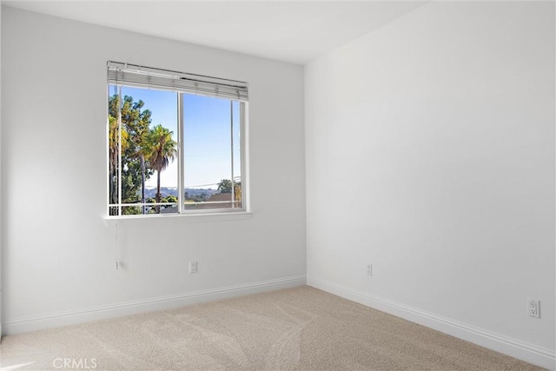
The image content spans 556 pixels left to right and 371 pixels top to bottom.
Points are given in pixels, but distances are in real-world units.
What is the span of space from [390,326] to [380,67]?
2.19 metres

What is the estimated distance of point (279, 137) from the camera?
4.27 metres

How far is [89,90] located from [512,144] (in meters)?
3.20

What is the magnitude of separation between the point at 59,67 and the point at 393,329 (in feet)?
11.0

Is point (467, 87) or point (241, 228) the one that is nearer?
point (467, 87)

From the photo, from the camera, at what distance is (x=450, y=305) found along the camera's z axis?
9.51ft

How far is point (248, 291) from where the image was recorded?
13.2 ft

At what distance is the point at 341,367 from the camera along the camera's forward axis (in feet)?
7.74

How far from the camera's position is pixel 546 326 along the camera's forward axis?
2.35m

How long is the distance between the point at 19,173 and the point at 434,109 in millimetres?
3208

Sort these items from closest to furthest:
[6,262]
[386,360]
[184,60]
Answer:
[386,360], [6,262], [184,60]

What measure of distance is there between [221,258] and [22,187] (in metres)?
1.80

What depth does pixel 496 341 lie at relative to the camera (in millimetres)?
2594

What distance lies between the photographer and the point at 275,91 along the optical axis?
425cm

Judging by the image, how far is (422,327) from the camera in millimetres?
3027

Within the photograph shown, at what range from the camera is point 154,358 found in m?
2.51

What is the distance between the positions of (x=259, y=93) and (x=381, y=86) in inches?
51.5

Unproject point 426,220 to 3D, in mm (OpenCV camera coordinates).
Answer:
(1169, 273, 3076)

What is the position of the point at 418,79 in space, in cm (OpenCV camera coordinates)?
(112, -85, 314)

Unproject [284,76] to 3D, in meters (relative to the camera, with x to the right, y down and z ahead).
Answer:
(0.07, -1.20, 4.31)

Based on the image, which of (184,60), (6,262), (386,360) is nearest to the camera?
(386,360)

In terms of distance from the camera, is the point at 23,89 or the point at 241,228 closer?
the point at 23,89
